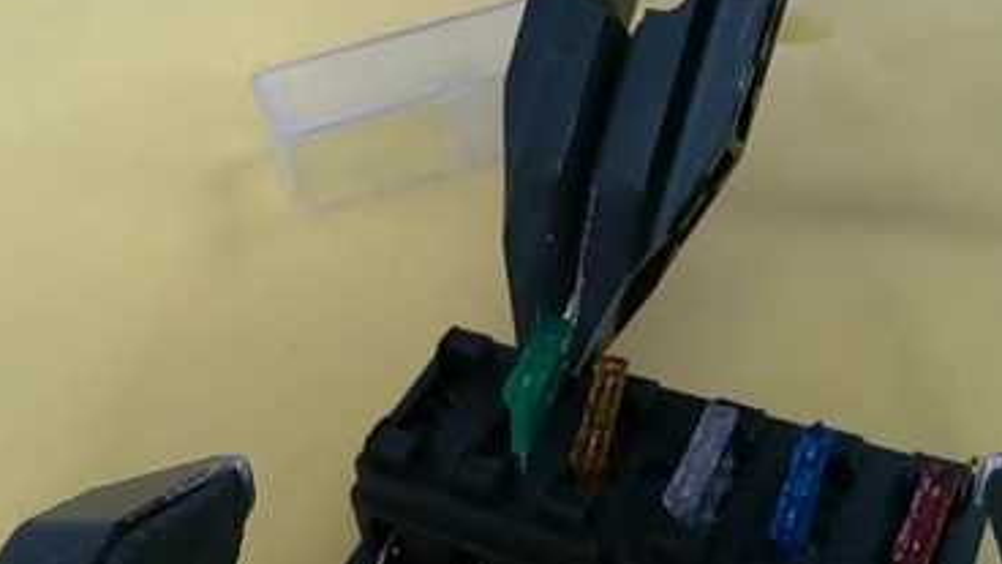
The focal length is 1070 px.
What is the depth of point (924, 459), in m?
0.157
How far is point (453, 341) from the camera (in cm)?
18.1
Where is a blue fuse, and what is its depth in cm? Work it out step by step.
Pixel: (790, 529)
Edge pixels: (785, 554), (814, 429)
Size in pixels = √((814 − 785)² + (554 − 429)²) = 128 px
True size ≈ 1.9 cm
Distance = focal length × true size ÷ size in pixels = 1070 × 1.9 ÷ 128 = 15.9 cm
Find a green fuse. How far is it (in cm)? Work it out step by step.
Pixel: (529, 388)
Edge pixels: (510, 437), (560, 317)
Size in pixels = √((560 − 510)² + (437 − 317)²) = 130 px
True size ≈ 2.0 cm
Distance = focal length × true size ÷ size in pixels = 1070 × 2.0 ÷ 130 = 16.5 cm
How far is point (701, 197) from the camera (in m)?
0.155
